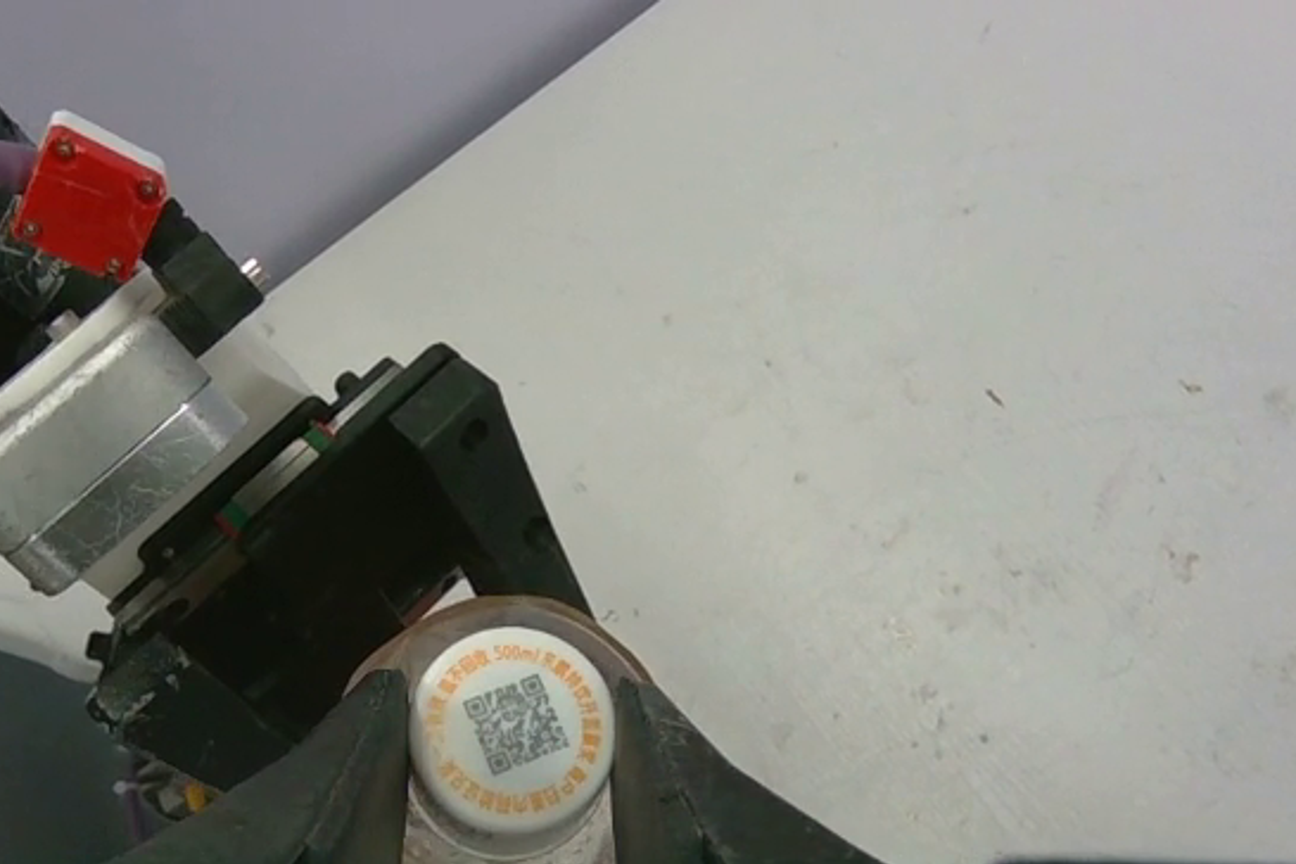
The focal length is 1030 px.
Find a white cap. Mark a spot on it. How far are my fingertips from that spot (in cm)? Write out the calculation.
Where the fingertips would meet: pixel (507, 694), depth ~ 14.9 cm
White cap: pixel (511, 710), depth ~ 13.9 cm
Forward = object depth - fingertip depth = 13.9 - 14.9 = -1.0 cm
Right of the fingertips ~ 0.1 cm
Down from the fingertips ~ 0.1 cm
Distance = sqrt(forward**2 + right**2 + down**2) = sqrt((-1.0)**2 + 0.1**2 + 0.1**2) = 1.0 cm
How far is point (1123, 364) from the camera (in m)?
0.54
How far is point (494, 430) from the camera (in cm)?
21.8
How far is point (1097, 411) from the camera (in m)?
0.53
